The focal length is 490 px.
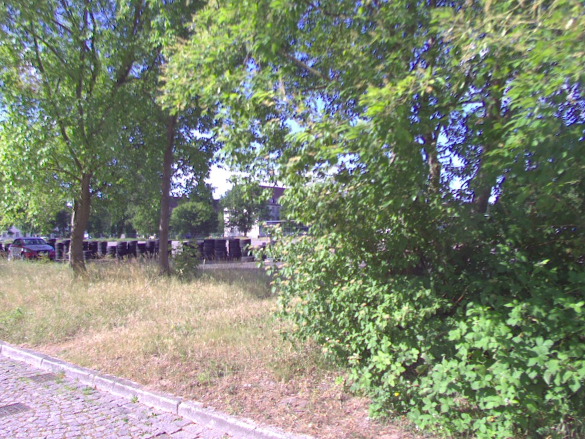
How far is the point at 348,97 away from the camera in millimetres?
3085

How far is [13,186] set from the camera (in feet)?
32.6

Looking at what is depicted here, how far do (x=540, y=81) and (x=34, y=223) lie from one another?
14.2 metres

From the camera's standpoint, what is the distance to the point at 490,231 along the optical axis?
4556 millimetres

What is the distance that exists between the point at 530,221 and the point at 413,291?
111cm

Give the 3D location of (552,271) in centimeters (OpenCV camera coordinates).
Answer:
(198, 39, 394)

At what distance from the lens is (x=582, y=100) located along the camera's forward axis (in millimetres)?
2776

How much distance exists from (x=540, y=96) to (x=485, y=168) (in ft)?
1.54

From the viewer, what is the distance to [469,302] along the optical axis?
3.89m

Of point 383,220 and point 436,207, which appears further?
point 383,220

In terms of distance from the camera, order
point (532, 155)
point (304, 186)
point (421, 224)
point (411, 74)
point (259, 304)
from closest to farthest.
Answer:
point (411, 74) → point (532, 155) → point (421, 224) → point (304, 186) → point (259, 304)

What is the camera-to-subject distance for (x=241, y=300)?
27.6ft

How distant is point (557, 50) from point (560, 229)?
2195 millimetres

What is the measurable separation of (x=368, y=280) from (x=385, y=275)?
0.54ft

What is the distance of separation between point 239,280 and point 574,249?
277 inches

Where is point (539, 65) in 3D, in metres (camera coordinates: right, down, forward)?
(1.35, -0.82, 2.85)

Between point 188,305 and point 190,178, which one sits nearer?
point 188,305

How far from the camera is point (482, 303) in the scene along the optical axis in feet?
13.1

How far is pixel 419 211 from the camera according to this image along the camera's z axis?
13.4 ft

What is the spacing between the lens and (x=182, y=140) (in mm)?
10224

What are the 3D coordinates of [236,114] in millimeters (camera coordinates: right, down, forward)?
(-433, -771, 3660)

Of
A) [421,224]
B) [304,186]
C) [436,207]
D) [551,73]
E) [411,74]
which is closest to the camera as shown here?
[411,74]

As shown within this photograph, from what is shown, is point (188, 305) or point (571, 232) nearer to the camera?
point (571, 232)
